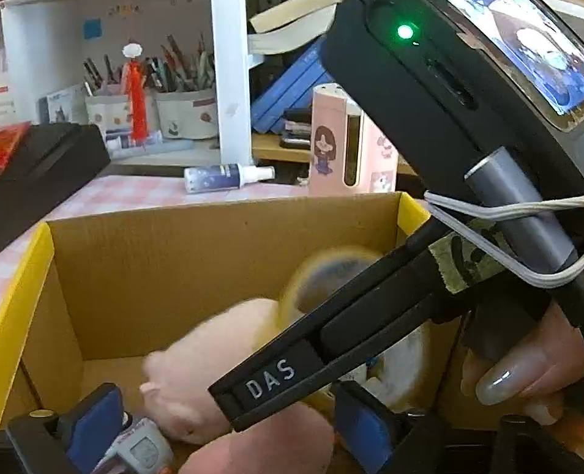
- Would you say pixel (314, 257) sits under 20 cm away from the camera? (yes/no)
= no
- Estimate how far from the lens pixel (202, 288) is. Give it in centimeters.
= 29.8
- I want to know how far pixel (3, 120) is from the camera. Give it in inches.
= 28.4
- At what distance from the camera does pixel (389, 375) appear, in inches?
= 9.0
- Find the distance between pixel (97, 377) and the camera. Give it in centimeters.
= 29.2
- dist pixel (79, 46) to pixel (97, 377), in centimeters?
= 78.4
